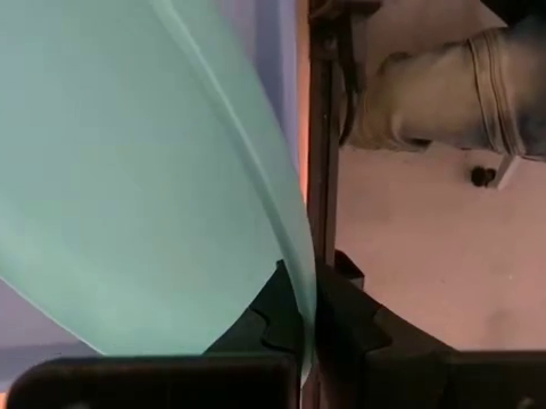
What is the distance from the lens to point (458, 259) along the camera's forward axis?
1.062 metres

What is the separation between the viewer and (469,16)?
0.930 metres

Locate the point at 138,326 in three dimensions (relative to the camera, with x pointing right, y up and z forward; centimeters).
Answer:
(-6.2, -5.6, 16.7)

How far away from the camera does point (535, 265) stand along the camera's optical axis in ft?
3.593

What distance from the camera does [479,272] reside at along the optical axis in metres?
1.078

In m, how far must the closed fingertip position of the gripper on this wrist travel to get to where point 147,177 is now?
0.059

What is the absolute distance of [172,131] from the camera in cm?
10.7

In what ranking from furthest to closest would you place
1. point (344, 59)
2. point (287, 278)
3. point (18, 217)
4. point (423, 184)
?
1. point (423, 184)
2. point (344, 59)
3. point (18, 217)
4. point (287, 278)

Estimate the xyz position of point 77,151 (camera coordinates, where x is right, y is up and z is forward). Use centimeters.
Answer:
(-7.0, 1.9, 13.1)

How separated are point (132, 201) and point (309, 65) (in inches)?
5.54

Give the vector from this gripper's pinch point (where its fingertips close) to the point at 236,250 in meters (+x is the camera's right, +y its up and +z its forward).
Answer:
(-0.020, 0.005, 0.012)

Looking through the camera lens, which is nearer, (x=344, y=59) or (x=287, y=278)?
(x=287, y=278)

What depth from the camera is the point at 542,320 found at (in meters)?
1.142

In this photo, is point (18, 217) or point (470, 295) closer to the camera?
point (18, 217)

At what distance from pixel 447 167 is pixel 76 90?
3.388ft

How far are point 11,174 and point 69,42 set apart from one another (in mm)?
76

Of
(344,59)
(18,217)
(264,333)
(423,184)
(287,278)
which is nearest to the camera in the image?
(264,333)

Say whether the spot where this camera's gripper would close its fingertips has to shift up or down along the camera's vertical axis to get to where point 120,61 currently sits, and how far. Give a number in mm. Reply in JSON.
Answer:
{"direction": "up", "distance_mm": 60}

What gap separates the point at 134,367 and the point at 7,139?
0.472 feet

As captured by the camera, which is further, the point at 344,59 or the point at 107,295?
the point at 344,59

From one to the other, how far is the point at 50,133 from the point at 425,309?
3.748 ft

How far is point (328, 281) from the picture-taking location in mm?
89

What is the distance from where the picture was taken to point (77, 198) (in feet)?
0.474

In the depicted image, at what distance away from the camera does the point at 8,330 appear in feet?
0.810

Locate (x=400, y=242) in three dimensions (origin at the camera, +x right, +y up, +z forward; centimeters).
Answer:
(35.5, -10.6, 103.0)

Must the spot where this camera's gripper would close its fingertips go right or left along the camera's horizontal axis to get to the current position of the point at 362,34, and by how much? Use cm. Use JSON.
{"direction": "right", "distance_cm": 4.5}

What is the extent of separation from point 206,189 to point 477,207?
42.96 inches
